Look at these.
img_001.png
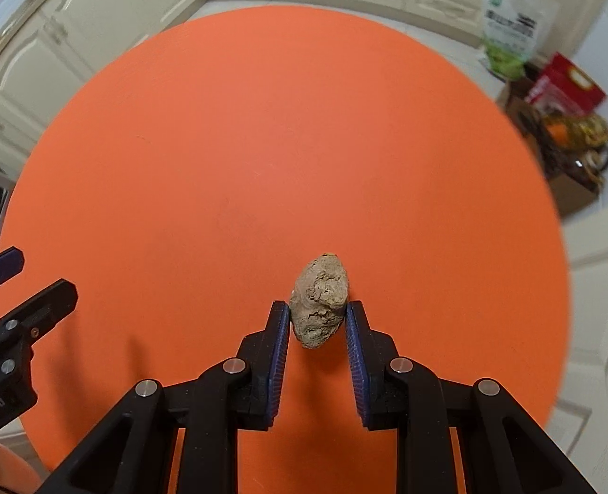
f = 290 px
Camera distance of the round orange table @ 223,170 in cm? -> About 17 cm
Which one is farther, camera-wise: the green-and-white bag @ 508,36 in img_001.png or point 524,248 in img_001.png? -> The green-and-white bag @ 508,36 in img_001.png
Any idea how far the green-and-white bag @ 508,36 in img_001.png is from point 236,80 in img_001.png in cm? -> About 127 cm
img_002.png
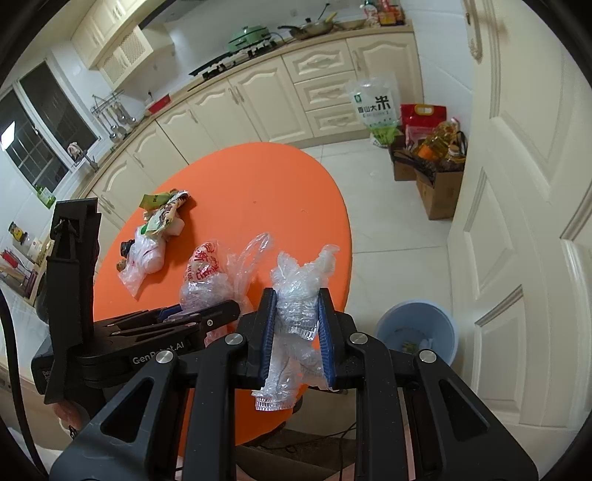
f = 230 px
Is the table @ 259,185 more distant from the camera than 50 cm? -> No
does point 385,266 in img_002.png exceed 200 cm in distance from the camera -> No
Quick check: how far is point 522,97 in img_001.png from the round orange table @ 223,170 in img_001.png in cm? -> About 113 cm
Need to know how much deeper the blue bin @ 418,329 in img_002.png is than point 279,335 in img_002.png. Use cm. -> About 57 cm
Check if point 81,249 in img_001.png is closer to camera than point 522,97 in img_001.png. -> Yes
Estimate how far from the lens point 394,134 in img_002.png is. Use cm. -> About 124 cm
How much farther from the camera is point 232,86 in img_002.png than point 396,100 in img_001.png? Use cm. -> 112 cm
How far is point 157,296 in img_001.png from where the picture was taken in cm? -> About 16 cm
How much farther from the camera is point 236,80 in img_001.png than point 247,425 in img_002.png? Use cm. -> 5 cm
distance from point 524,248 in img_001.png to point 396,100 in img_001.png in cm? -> About 13 cm
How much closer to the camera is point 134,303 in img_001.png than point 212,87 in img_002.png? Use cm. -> 114 cm
